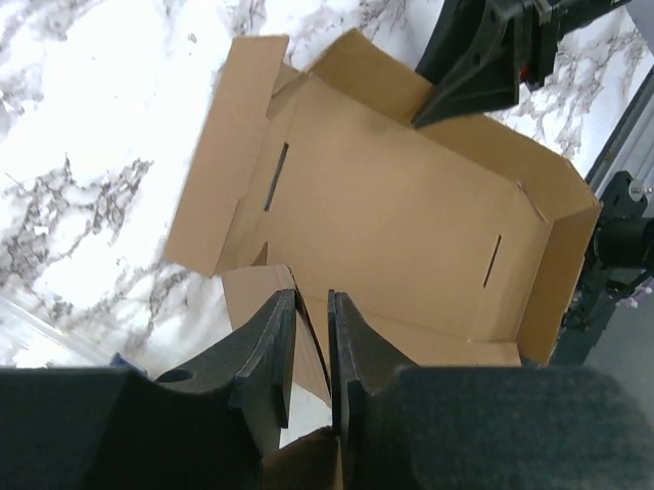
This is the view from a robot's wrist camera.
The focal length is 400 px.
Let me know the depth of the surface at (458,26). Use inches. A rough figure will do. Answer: 11 in.
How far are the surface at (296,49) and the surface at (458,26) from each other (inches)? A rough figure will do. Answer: 5 in.
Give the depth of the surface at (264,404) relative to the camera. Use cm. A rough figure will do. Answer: 8 cm.
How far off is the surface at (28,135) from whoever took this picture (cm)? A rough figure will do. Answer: 28 cm.
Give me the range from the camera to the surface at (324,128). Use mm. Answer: 350 mm.
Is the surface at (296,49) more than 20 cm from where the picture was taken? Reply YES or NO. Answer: YES.
